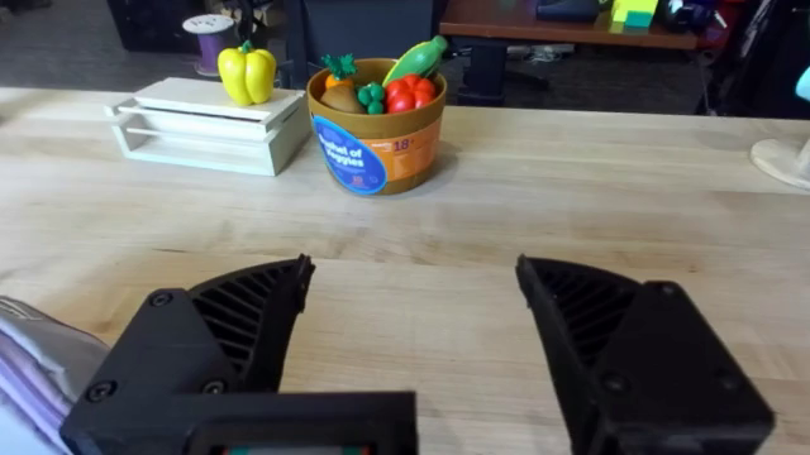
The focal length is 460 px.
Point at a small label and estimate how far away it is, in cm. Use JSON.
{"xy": [356, 164], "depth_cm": 44.0}
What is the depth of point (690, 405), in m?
0.101
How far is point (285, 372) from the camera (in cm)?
31.9
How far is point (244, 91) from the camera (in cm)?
49.4
